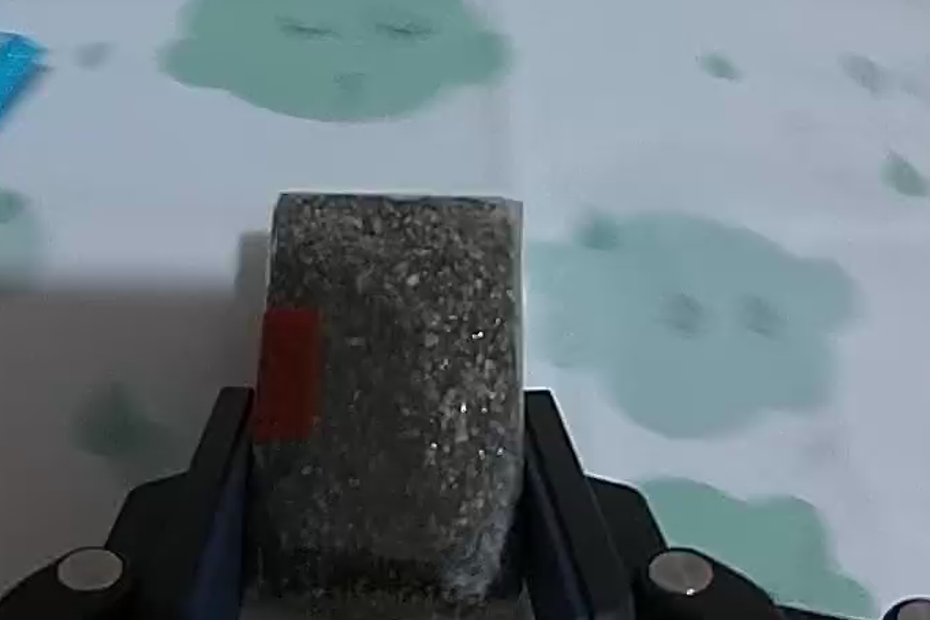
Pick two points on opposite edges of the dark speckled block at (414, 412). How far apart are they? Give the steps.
Actual span ≈ 3.3 cm
Opposite edges: (257, 408), (520, 415)
Span in pixels = √((520 - 257)² + (415 - 408)²) = 263 px
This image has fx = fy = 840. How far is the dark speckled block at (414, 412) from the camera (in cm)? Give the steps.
Depth = focal length × actual span / span in pixels = 840 × 3.3 / 263 = 10.5 cm
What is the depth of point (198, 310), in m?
0.140
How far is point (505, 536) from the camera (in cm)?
9.5
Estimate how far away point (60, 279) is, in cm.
14.3
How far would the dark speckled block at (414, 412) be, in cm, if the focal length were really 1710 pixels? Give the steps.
Depth = focal length × actual span / span in pixels = 1710 × 3.3 / 263 = 21.5 cm
